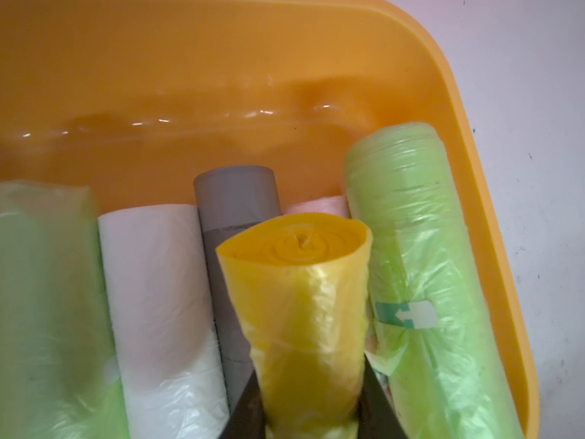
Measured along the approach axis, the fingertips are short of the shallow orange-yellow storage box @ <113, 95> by 3.5 inches.
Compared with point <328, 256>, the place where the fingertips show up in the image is lower.
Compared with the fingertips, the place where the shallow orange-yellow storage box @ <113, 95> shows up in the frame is higher.
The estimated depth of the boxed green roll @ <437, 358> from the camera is 4.0 inches.
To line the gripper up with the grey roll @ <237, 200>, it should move 1.3 inches to the left and 1.6 inches up.
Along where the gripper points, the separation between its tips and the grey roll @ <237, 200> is 2.2 inches.
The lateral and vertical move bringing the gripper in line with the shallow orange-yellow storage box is 4.0 inches to the left and 3.3 inches up.
